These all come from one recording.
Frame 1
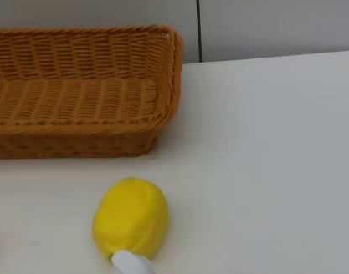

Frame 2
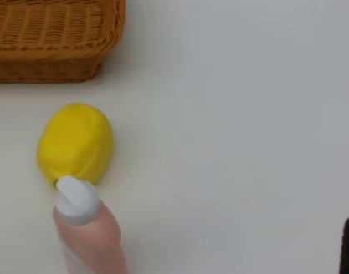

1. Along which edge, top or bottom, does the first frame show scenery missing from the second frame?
top
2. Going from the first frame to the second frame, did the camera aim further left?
no
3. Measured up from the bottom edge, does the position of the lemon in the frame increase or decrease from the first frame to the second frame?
increase
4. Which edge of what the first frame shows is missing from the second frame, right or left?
left
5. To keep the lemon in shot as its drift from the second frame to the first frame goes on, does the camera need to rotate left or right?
right
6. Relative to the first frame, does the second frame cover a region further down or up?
down
